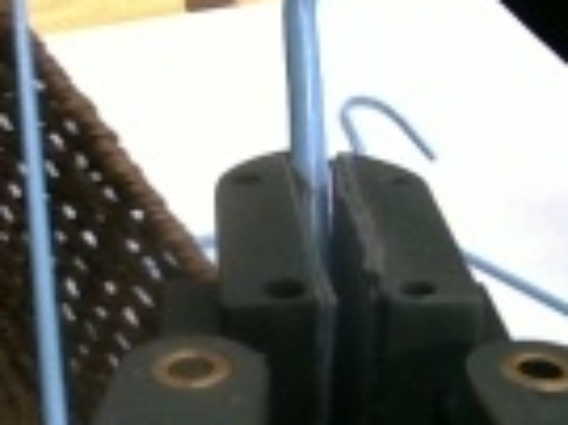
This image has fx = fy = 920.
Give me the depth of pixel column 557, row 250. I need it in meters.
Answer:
0.538m.
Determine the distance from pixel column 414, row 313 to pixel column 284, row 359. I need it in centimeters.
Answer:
1.4cm.
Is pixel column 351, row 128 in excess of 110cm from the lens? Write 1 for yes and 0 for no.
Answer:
0
